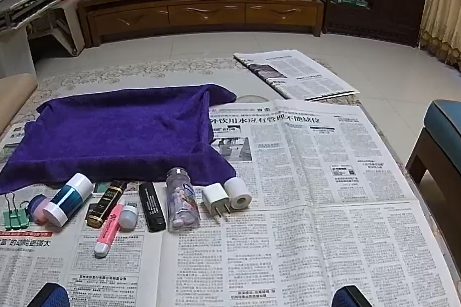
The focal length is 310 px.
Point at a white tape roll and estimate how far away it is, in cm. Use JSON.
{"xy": [240, 197], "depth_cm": 38.6}
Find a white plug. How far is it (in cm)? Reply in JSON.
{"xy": [215, 197], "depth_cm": 38.5}
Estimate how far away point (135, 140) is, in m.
0.51
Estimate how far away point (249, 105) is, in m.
0.57
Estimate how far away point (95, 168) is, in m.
0.43
